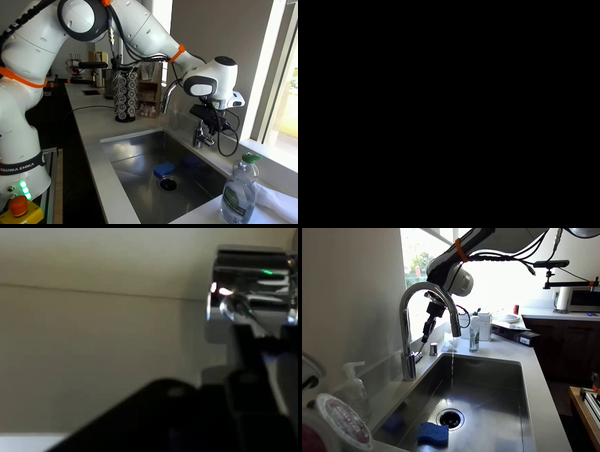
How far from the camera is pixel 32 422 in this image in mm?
230

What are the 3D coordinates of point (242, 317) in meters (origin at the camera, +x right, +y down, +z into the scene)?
(0.043, -0.011, 0.226)

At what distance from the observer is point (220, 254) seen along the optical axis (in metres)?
0.23

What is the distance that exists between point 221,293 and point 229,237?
7.6 centimetres

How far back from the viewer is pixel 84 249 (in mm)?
279

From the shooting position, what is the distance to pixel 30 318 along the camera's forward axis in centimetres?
27.6

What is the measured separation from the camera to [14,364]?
251 mm

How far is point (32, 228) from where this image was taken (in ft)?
0.87

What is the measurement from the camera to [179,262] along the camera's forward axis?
294 millimetres

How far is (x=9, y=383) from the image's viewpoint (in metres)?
0.24

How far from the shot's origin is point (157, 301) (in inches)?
12.18

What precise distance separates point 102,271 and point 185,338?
63 mm

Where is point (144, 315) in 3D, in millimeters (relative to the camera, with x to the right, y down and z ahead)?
(-2, -15, 298)

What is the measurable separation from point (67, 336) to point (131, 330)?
0.04 m

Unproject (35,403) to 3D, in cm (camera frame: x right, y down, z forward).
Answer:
(-5.2, 2.9, 23.8)

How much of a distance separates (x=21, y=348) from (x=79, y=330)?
1.33 inches
